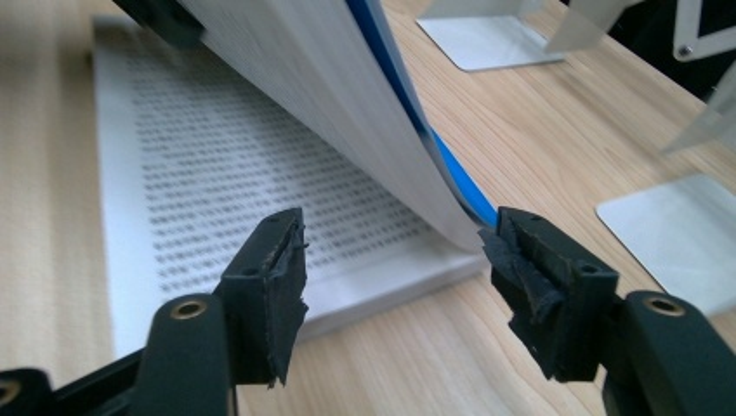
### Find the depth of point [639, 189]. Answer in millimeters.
274 mm.

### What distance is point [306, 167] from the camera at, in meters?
0.209 m.

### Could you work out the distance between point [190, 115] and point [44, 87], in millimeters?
96 mm.

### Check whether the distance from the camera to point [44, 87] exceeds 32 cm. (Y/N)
N.

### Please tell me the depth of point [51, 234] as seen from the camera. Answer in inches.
6.8 in.

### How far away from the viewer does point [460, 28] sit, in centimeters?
37.3 cm.

